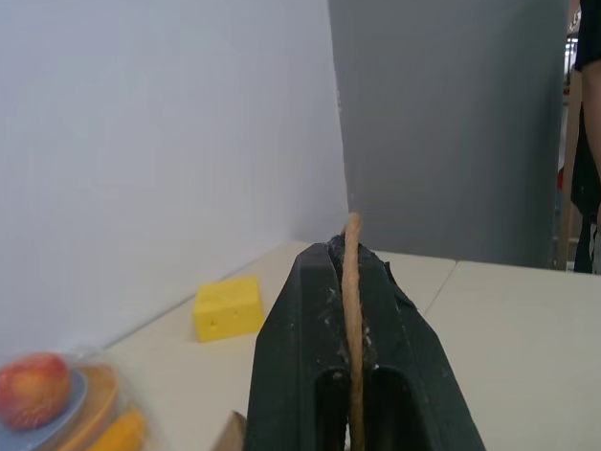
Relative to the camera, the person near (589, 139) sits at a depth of 72.6 cm.
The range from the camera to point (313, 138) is 87.7 cm.
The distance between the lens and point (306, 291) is 7.0 cm.
